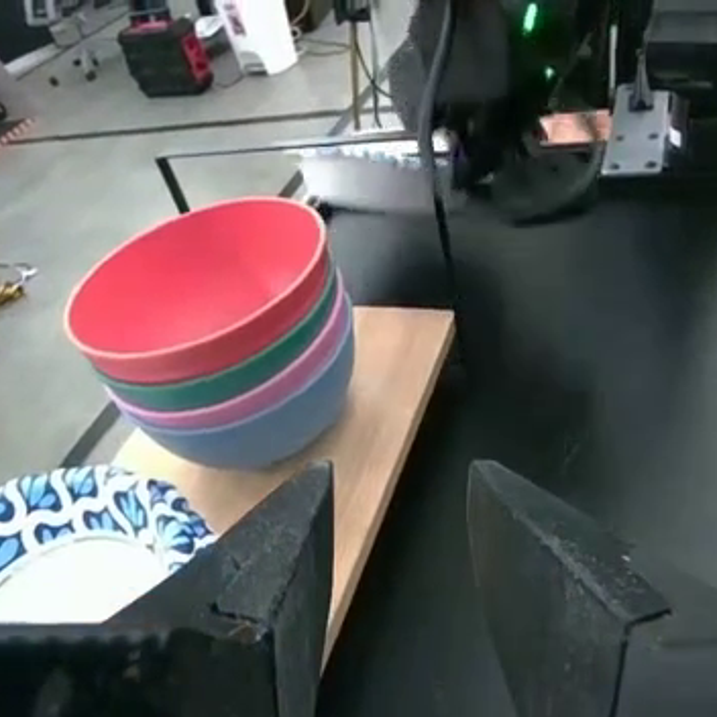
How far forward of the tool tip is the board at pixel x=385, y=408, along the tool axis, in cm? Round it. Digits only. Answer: 29
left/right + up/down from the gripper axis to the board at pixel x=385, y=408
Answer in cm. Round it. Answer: right by 2, down by 11
